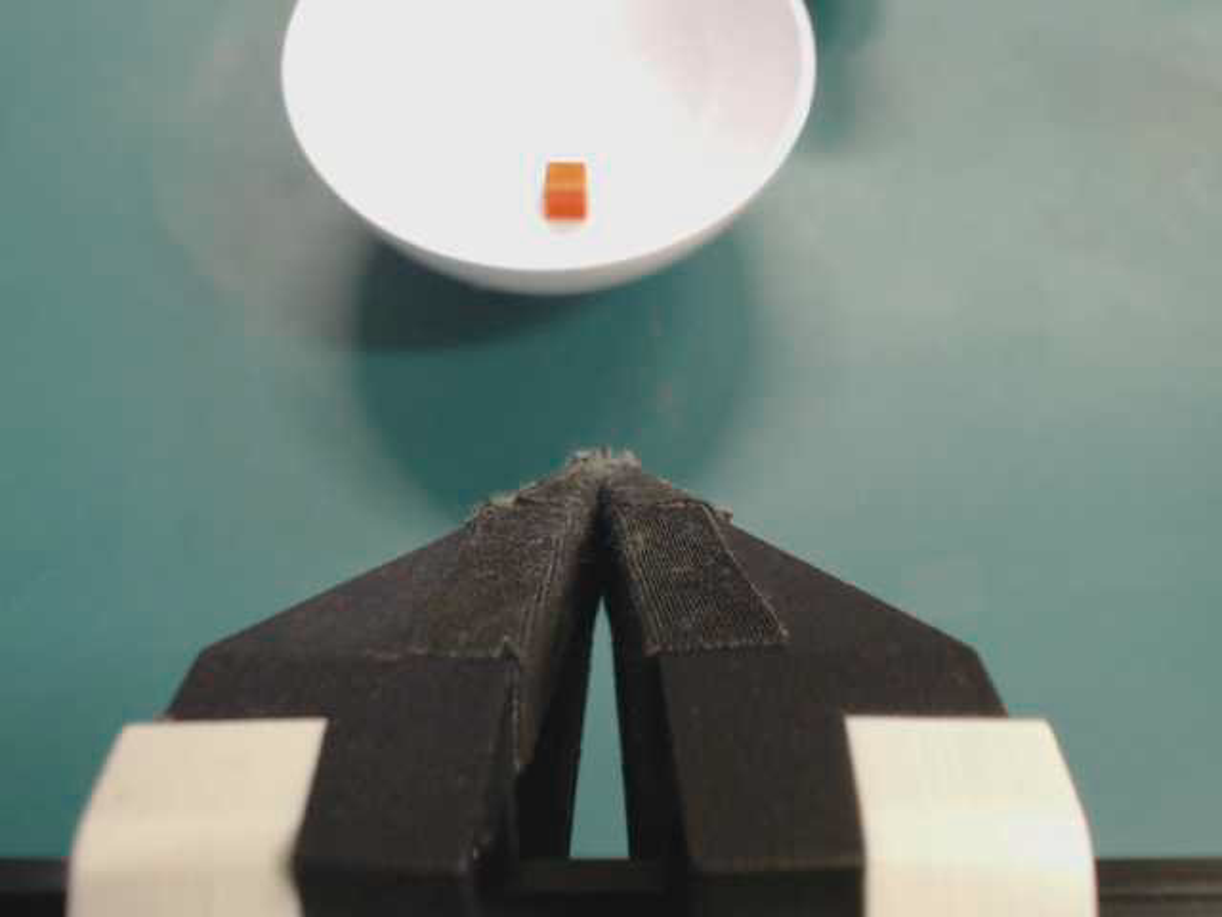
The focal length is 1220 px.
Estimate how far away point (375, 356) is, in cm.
37.4
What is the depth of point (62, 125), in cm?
42.7
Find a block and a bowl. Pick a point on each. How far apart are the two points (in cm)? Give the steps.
Block: pixel (568, 188), depth: about 38.3 cm
Bowl: pixel (384, 172), depth: about 36.7 cm
Offset in the image plane: about 5.5 cm
Depth offset = 38.3 - 36.7 = 1.6 cm
Straight-line distance = sqrt(offset in the image plane^2 + depth offset^2) = sqrt(5.5^2 + 1.6^2) = 5.7 cm
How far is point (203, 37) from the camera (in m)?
0.450
